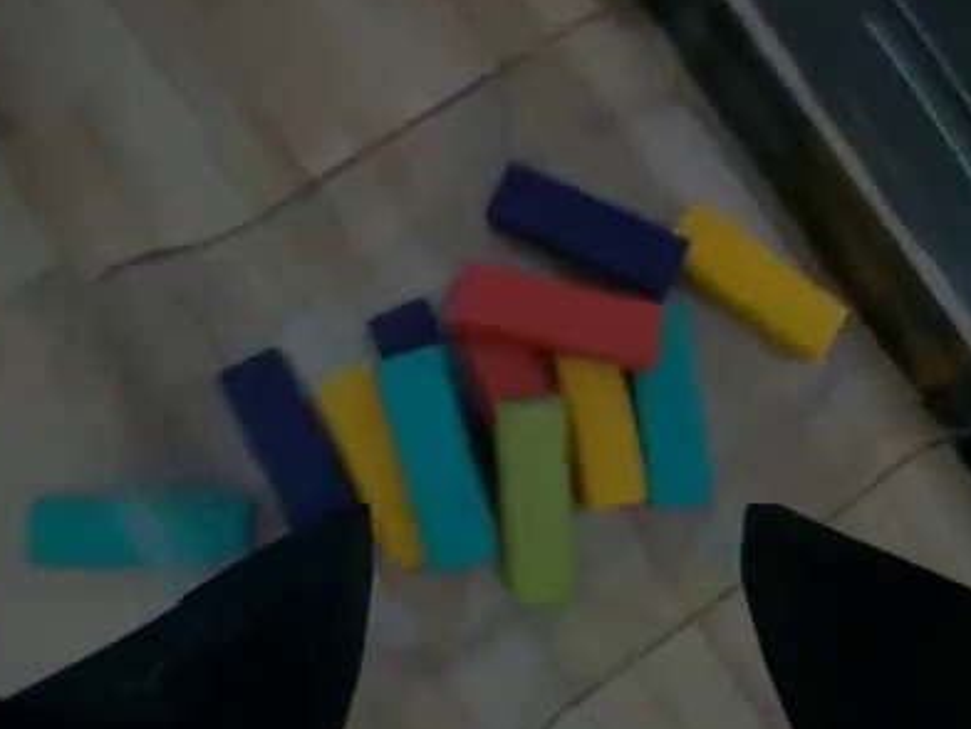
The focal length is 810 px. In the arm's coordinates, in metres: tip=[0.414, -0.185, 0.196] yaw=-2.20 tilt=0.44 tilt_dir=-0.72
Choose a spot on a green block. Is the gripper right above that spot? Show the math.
Green block: pixel (533, 422)
Where the gripper would land: (494, 490)
Gap right in the picture ≈ 0.013 m
Gap up in the picture ≈ 0.023 m
Picture right, in the arm's axes = (cos(yaw), sin(yaw)) = (cos(-2.20), sin(-2.20)) = (-0.589, -0.808)
Picture up, in the arm's axes = (-sin(yaw), cos(yaw)) = (0.808, -0.589)
Move = gap right * picture right + gap up * picture up = 0.013 * (-0.589, -0.808) + 0.023 * (0.808, -0.589) = (0.011, -0.024) m
New position = tip + move = (0.414, -0.185) + (0.011, -0.024) = (0.425, -0.209) m
Length of the move = sqrt(0.011^2 + (-0.024)^2) = 0.026 m
Lined up (within 0.02 m)? 0.026 >= 0.02, so no
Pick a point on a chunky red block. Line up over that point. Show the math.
Chunky red block: pixel (566, 318)
Where the gripper would land: (494, 490)
Gap right in the picture ≈ 0.024 m
Gap up in the picture ≈ 0.060 m
Picture right, in the arm's axes = (cos(yaw), sin(yaw)) = (cos(-2.20), sin(-2.20)) = (-0.589, -0.808)
Picture up, in the arm's axes = (-sin(yaw), cos(yaw)) = (0.808, -0.589)
Move = gap right * picture right + gap up * picture up = 0.024 * (-0.589, -0.808) + 0.060 * (0.808, -0.589) = (0.034, -0.055) m
New position = tip + move = (0.414, -0.185) + (0.034, -0.055) = (0.448, -0.240) m
Length of the move = sqrt(0.034^2 + (-0.055)^2) = 0.065 m
Lined up before moving (within 0.02 m)? 0.065 >= 0.02, so no
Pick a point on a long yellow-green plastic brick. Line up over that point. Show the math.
Long yellow-green plastic brick: pixel (741, 273)
Where the gripper would land: (494, 490)
Gap right in the picture ≈ 0.094 m
Gap up in the picture ≈ 0.081 m
Picture right, in the arm's axes = (cos(yaw), sin(yaw)) = (cos(-2.20), sin(-2.20)) = (-0.589, -0.808)
Picture up, in the arm's axes = (-sin(yaw), cos(yaw)) = (0.808, -0.589)
Move = gap right * picture right + gap up * picture up = 0.094 * (-0.589, -0.808) + 0.081 * (0.808, -0.589) = (0.010, -0.124) m
New position = tip + move = (0.414, -0.185) + (0.010, -0.124) = (0.424, -0.309) m
Length of the move = sqrt(0.010^2 + (-0.124)^2) = 0.124 m
Lined up before moving (within 0.02 m)? 0.124 >= 0.02, so no
